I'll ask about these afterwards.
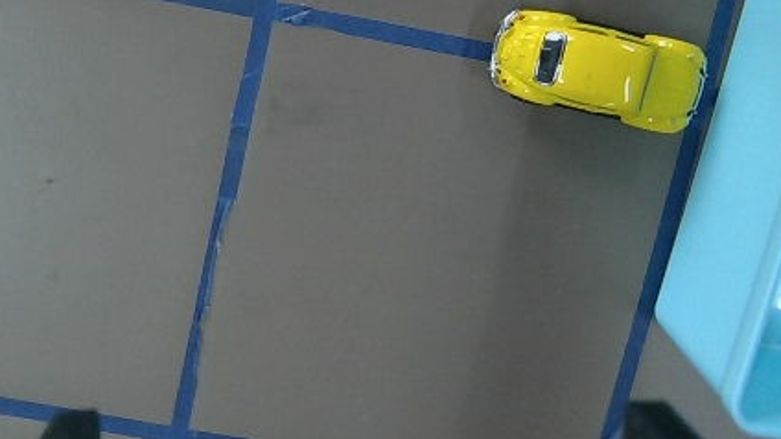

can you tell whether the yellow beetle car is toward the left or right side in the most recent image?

Right.

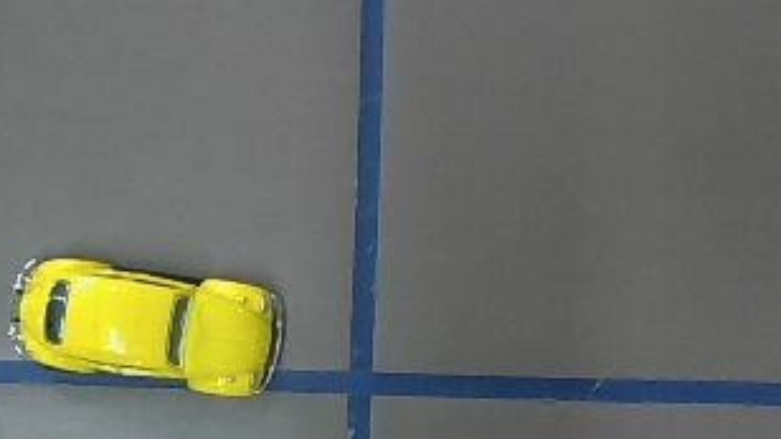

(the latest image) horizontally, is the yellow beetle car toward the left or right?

Left.

